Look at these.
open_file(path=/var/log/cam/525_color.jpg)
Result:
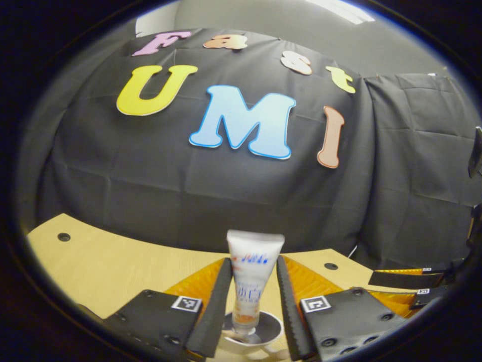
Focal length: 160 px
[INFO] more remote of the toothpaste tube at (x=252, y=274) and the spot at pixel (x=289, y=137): the spot at pixel (x=289, y=137)
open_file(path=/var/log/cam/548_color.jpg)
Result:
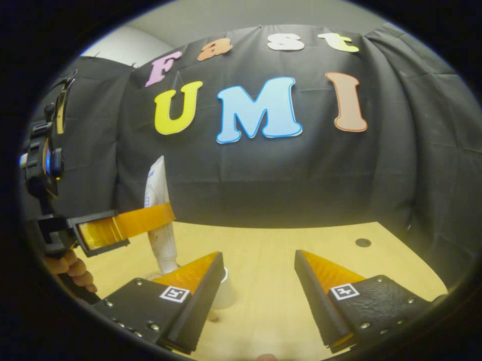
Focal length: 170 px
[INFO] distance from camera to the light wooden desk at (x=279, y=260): 343 mm
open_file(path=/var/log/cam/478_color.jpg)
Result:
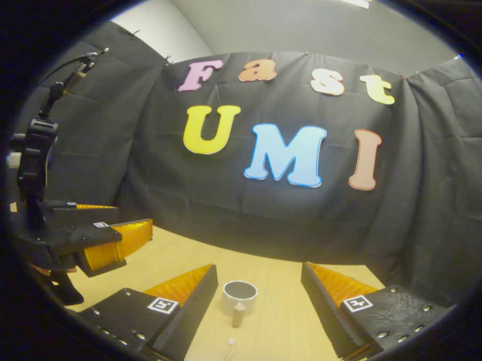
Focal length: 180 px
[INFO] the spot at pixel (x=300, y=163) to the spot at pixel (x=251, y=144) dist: 238 mm
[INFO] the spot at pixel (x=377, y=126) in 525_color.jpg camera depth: 764 mm
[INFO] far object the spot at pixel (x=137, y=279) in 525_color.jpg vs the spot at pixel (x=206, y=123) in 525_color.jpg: the spot at pixel (x=206, y=123) in 525_color.jpg
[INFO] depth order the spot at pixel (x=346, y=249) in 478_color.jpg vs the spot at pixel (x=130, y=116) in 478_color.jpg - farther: the spot at pixel (x=130, y=116) in 478_color.jpg
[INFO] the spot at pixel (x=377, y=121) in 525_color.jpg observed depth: 760 mm
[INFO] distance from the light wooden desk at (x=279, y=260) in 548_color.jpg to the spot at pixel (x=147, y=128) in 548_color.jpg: 942 mm
